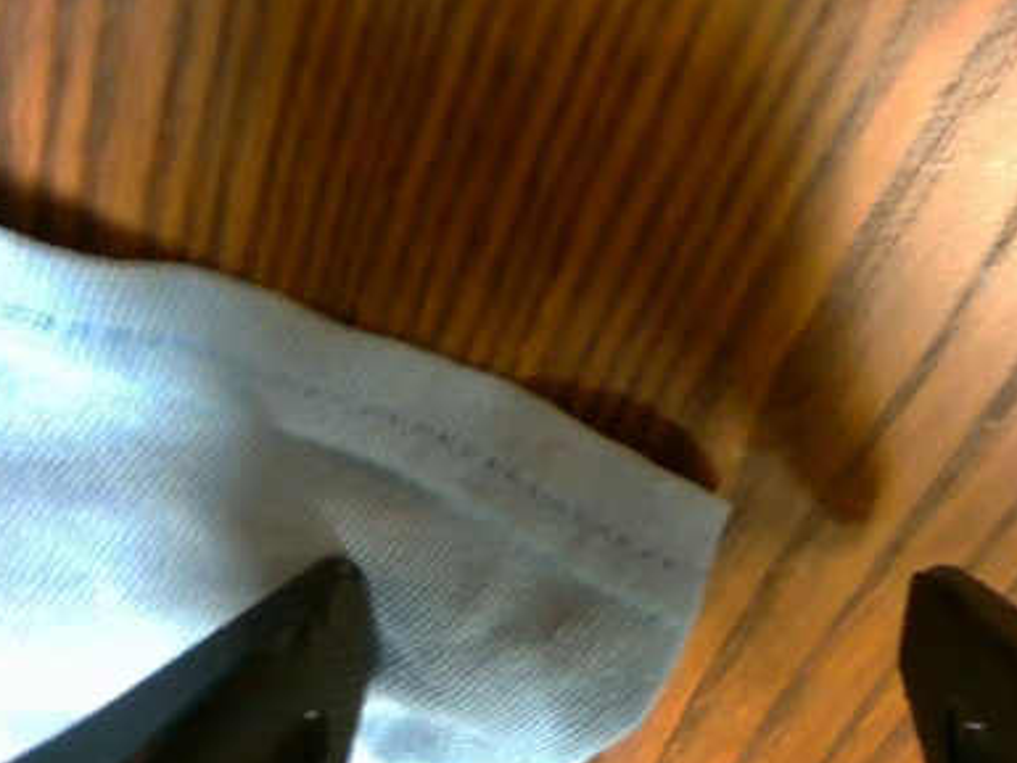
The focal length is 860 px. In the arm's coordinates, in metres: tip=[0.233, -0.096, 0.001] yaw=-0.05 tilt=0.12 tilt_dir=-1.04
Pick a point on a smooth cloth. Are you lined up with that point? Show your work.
Smooth cloth: pixel (104, 434)
Spot straight below the gripper: (632, 609)
Offset right in the picture ~ -0.053 m
Offset up in the picture ~ 0.022 m
Picture right, in the arm's axes = (cos(yaw), sin(yaw)) = (cos(-0.05), sin(-0.05)) = (0.999, -0.050)
Picture up, in the arm's axes = (-sin(yaw), cos(yaw)) = (0.050, 0.999)
Move = offset right * picture right + offset up * picture up = -0.053 * (0.999, -0.050) + 0.022 * (0.050, 0.999) = (-0.052, 0.025) m
Target = tip + move = (0.233, -0.096) + (-0.052, 0.025) = (0.181, -0.071) m
Length of the move = sqrt((-0.052)**2 + 0.025**2) = 0.058 m
Lined up (within 0.02 m)? 0.058 >= 0.02, so no
